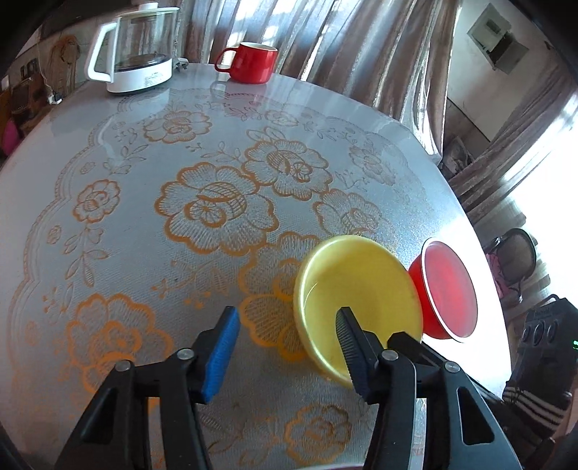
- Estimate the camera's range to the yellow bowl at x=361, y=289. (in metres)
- 0.19 m
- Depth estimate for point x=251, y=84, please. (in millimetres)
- 353 mm
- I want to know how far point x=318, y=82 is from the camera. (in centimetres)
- 124 cm
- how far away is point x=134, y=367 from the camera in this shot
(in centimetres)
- 6 cm
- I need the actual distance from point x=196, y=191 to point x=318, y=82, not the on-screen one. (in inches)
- 62 in
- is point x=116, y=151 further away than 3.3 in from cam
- Yes
